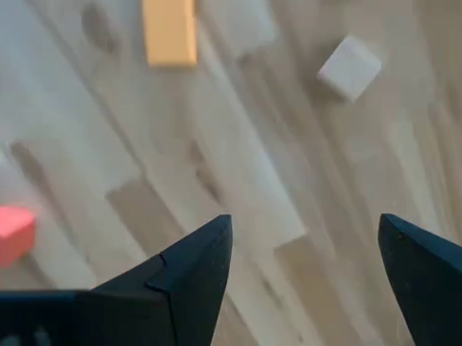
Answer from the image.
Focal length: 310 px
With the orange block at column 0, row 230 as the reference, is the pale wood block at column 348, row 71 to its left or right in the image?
right

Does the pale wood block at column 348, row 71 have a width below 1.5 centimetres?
nope

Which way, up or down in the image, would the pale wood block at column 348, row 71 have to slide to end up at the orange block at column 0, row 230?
down

